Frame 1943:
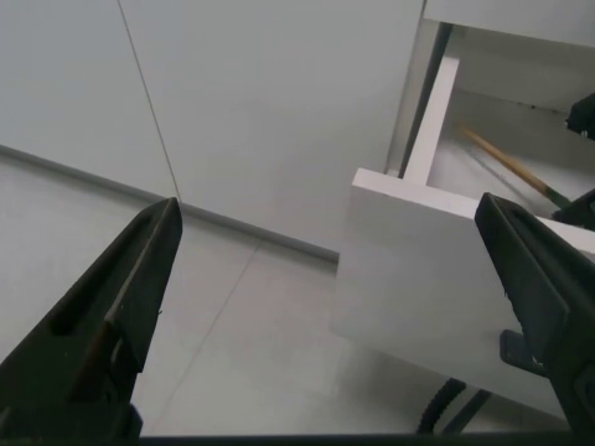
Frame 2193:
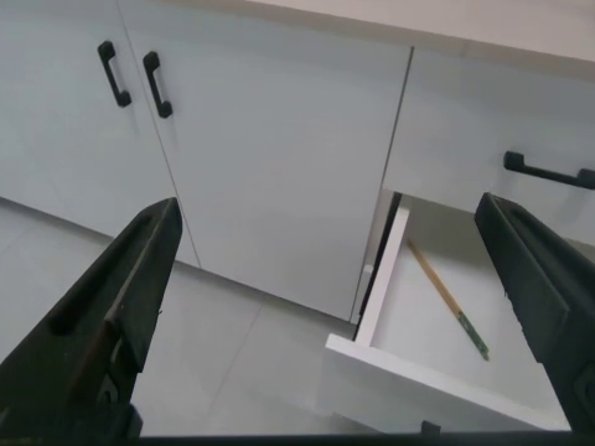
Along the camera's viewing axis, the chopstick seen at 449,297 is 26 in out.
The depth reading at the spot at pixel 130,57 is 22 in.
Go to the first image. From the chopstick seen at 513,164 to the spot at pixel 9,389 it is 21 in.
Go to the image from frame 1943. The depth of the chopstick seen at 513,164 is 19 in.
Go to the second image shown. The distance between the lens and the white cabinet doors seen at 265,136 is 22 in.
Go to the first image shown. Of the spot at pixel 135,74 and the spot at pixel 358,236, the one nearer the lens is the spot at pixel 358,236.
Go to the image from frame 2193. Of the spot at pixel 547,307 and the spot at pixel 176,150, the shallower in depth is the spot at pixel 547,307.
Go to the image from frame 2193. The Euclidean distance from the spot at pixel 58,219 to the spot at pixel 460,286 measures 44 in.
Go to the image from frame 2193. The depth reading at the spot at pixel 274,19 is 17 in.
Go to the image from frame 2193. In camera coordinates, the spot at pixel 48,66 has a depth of 25 in.
